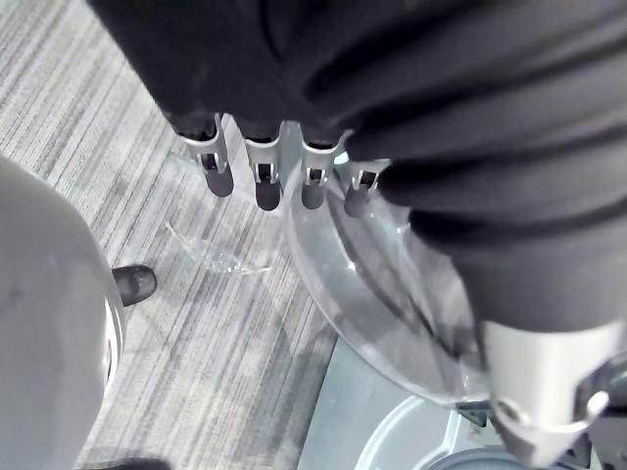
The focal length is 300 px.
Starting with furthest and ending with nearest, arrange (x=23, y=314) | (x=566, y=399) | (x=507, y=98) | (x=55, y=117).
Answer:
1. (x=55, y=117)
2. (x=23, y=314)
3. (x=566, y=399)
4. (x=507, y=98)

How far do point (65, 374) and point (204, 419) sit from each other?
43.2cm

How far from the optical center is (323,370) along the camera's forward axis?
62.5 centimetres

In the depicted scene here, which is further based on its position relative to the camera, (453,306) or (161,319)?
(161,319)

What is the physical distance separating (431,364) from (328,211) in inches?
5.58

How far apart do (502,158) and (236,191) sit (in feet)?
1.873

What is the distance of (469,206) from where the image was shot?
58mm

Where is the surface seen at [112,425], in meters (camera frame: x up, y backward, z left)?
(-0.294, -0.482, 0.340)

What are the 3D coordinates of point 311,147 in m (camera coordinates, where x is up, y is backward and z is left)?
(0.042, -0.128, 0.005)

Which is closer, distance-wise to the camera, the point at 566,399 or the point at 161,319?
the point at 566,399

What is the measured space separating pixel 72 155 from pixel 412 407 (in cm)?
65.1

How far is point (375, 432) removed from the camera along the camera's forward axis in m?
0.455

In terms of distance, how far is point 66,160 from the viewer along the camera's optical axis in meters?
0.484

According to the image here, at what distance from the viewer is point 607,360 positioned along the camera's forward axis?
0.086m

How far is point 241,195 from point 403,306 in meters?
0.438

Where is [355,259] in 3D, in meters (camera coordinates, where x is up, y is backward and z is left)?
(-0.013, -0.236, -0.027)

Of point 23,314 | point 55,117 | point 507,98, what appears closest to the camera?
point 507,98

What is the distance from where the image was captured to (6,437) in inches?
5.72

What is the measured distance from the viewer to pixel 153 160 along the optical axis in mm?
529

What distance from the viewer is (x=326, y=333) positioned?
24.94 inches

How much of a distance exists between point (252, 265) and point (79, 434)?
39.7cm

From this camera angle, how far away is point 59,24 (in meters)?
0.495

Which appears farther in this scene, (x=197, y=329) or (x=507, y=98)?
(x=197, y=329)
